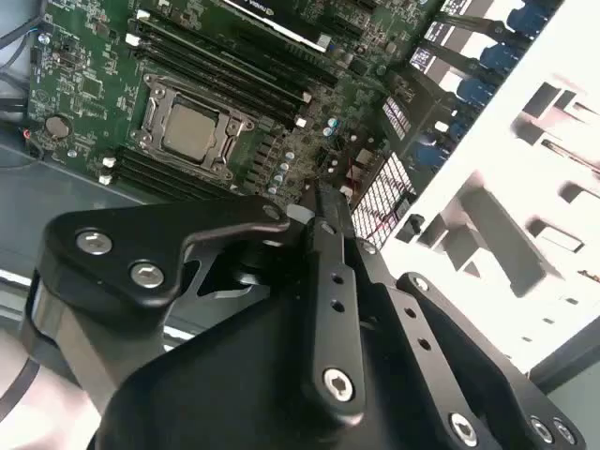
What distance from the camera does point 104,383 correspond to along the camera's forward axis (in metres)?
0.066

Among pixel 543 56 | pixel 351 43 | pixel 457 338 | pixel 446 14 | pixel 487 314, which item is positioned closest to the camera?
pixel 457 338

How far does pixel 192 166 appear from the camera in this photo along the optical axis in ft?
1.174

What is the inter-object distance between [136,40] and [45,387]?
366mm

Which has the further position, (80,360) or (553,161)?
(553,161)

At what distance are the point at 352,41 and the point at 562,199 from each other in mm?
271

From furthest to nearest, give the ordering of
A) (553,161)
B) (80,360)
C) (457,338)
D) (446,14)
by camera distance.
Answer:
(553,161)
(446,14)
(457,338)
(80,360)

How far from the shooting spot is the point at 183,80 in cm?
31.9

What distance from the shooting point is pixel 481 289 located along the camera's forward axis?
1.497 feet

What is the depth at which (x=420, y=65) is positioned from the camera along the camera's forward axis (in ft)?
1.009

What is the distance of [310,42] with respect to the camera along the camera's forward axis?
238 mm

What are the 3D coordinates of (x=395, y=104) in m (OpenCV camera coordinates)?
(0.075, -0.091, 0.286)

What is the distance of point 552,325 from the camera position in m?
0.486

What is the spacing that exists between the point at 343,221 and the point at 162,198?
28.3 centimetres

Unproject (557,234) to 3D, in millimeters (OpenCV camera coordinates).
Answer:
(275, 13, 390)

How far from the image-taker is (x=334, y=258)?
0.112 meters

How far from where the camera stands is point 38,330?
8.2cm

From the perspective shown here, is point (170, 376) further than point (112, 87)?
No

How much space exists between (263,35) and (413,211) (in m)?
0.194

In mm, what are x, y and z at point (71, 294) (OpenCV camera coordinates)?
(-44, 14, 71)

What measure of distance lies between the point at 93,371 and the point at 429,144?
211mm

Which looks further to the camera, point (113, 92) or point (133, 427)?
point (113, 92)
